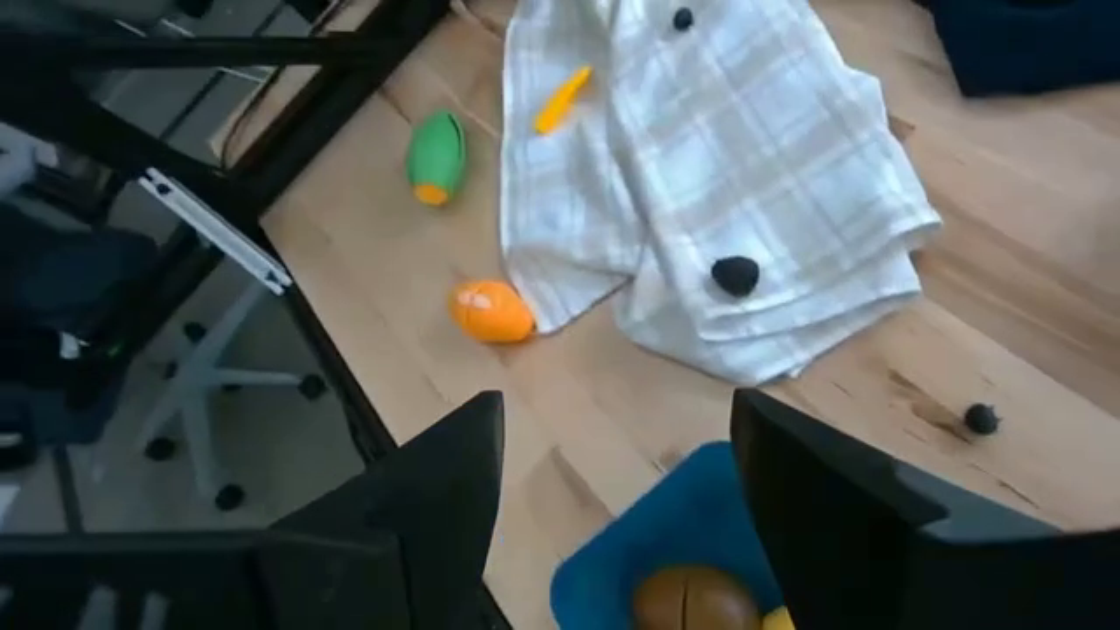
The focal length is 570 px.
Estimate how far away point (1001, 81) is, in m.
0.34
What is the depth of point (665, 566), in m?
0.30
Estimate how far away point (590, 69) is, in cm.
46.0
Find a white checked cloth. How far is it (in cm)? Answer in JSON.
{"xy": [721, 154], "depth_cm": 38.1}
